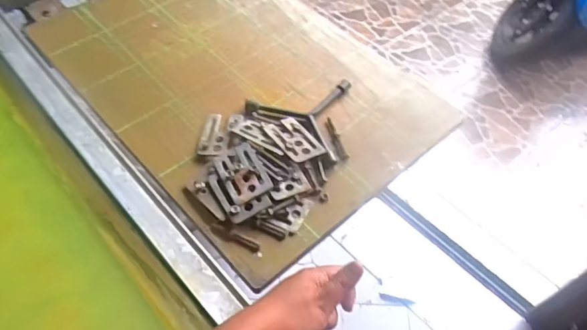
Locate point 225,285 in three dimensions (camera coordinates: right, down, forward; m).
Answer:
(-0.071, 0.126, 0.500)

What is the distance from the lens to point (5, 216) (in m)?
0.582

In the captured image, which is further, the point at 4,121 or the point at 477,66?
the point at 477,66

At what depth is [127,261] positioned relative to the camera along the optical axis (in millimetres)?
543

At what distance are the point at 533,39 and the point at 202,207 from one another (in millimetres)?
1959

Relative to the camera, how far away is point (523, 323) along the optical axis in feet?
4.427

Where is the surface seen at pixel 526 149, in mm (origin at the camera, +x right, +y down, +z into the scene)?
(906, -59, 1855)

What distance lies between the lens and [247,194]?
572 mm

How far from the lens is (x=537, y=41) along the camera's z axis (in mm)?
2039

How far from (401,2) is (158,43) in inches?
74.67

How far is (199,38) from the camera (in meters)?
0.770

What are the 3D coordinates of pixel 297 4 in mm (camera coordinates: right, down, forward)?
(8, -278, 824)

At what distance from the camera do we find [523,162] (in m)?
1.826

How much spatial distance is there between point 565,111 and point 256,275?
1.875 m

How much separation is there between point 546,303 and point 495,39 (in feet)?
4.265

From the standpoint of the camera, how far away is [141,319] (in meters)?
0.505

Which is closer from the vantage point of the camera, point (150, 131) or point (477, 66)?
point (150, 131)

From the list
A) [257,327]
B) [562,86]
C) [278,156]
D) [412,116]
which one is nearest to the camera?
[257,327]

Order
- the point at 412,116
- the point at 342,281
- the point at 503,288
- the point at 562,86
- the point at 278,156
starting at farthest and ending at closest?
the point at 562,86, the point at 503,288, the point at 412,116, the point at 278,156, the point at 342,281

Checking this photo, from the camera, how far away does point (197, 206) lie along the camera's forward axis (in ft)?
1.908

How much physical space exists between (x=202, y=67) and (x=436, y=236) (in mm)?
1133

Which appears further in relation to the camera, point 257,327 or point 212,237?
point 212,237

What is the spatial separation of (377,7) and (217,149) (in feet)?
6.452
